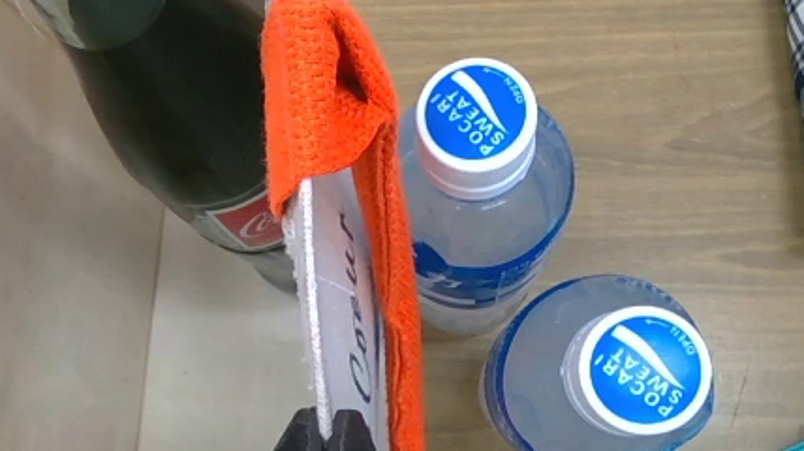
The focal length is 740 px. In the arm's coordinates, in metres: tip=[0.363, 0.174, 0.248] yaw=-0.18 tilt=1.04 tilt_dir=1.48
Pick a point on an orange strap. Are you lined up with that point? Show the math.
Orange strap: at (331, 102)
Going straight down, the gripper lands at: (419, 442)
Gap right in the image: about 0.006 m, after correcting for the viewing angle (in raw pixels, the point is left of the landing spot)
Gap up in the image: about 0.059 m
Image right, in the arm's axes = (cos(yaw), sin(yaw)) = (cos(-0.18), sin(-0.18)) = (0.984, -0.179)
Image up, in the arm's axes = (-sin(yaw), cos(yaw)) = (0.179, 0.984)
Move = gap right * image right + gap up * image up = 0.006 * (0.984, -0.179) + 0.059 * (0.179, 0.984) = (0.016, 0.057) m
Goal = tip + move = (0.363, 0.174) + (0.016, 0.057) = (0.379, 0.231) m
Length of the move = sqrt(0.016^2 + 0.057^2) = 0.059 m
Lined up (within 0.02 m)? 0.059 >= 0.02, so no
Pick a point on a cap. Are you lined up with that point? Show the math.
Cap: at (478, 109)
Going straight down, the gripper lands at: (419, 442)
Gap right in the image: about 0.032 m
Gap up in the image: about 0.077 m
Image right, in the arm's axes = (cos(yaw), sin(yaw)) = (cos(-0.18), sin(-0.18)) = (0.984, -0.179)
Image up, in the arm's axes = (-sin(yaw), cos(yaw)) = (0.179, 0.984)
Move = gap right * image right + gap up * image up = 0.032 * (0.984, -0.179) + 0.077 * (0.179, 0.984) = (0.045, 0.070) m
Goal = tip + move = (0.363, 0.174) + (0.045, 0.070) = (0.408, 0.244) m
Length of the move = sqrt(0.045^2 + 0.070^2) = 0.083 m
Lined up (within 0.02 m)? 0.083 >= 0.02, so no
